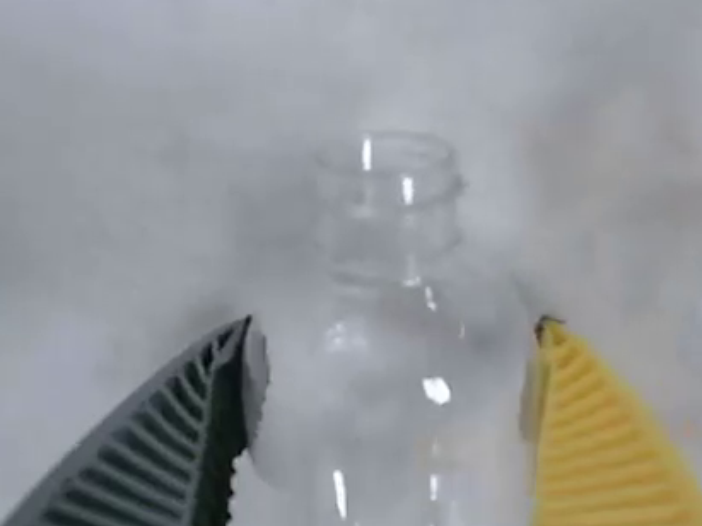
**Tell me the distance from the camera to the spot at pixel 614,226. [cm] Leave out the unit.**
12.3

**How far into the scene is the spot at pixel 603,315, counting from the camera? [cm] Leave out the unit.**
13.0

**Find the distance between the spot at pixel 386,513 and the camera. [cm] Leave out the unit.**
14.3

